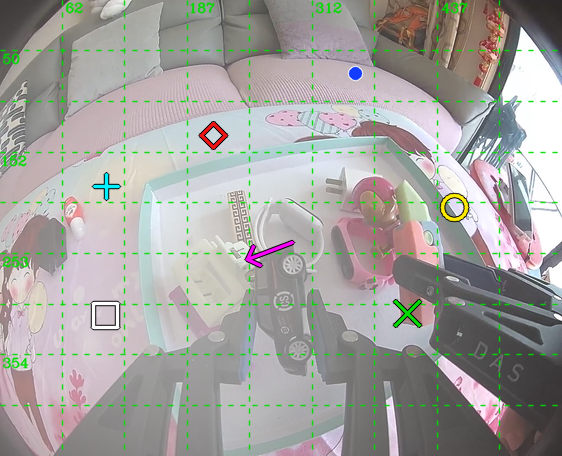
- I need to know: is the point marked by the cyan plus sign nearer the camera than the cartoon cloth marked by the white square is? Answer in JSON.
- {"answer": false}
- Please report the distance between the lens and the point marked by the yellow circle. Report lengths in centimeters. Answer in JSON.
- {"answer_cm": 21.3}
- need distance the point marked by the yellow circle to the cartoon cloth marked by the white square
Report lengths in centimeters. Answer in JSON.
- {"answer_cm": 40.9}
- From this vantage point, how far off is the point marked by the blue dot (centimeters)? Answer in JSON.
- {"answer_cm": 49.3}
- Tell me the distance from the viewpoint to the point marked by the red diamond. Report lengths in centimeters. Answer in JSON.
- {"answer_cm": 25.7}
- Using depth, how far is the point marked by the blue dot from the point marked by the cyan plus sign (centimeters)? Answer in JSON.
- {"answer_cm": 70.9}
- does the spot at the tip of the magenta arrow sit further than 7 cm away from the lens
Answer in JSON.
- {"answer": true}
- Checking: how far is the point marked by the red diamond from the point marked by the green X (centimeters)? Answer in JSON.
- {"answer_cm": 29.2}
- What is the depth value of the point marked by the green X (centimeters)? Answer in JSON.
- {"answer_cm": 11.6}
